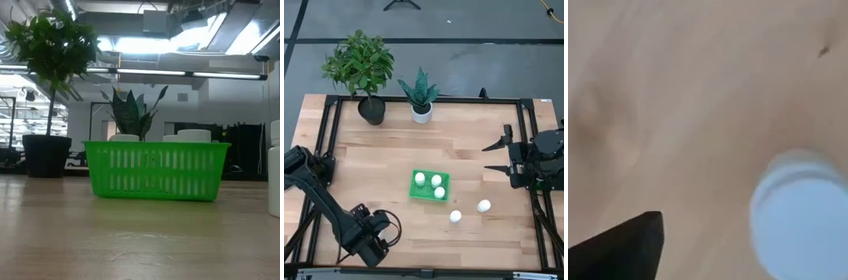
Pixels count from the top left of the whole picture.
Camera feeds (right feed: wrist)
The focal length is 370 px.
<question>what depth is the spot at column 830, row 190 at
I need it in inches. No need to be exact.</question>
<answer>4 in</answer>
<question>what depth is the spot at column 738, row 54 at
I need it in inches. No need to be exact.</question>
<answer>7 in</answer>
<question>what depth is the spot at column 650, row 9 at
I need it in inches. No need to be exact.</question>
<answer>7 in</answer>
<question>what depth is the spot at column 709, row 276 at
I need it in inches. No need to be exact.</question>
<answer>7 in</answer>
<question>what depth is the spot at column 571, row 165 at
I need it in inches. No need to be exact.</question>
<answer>7 in</answer>
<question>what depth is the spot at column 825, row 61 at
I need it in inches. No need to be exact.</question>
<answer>6 in</answer>
